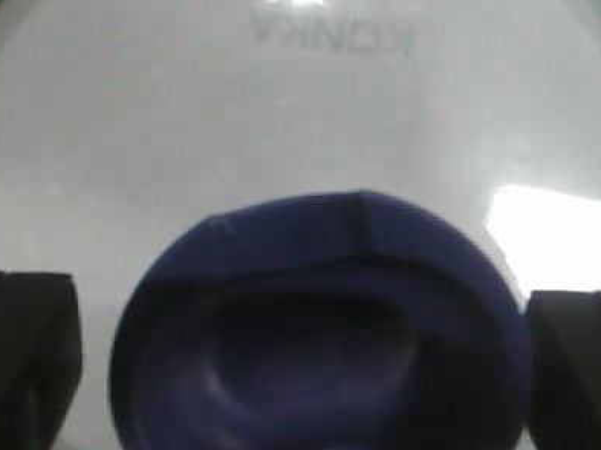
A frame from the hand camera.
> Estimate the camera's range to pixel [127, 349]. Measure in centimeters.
Somewhere near 11 centimeters.
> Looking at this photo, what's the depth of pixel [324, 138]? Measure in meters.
It's roughly 0.16 meters from the lens.
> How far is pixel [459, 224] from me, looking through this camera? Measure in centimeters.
Depth: 17 centimeters.
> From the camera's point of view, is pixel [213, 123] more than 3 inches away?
Yep.
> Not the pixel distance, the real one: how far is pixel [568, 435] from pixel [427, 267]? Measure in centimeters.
The distance is about 3 centimeters.
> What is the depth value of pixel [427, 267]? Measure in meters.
Depth: 0.11 meters.
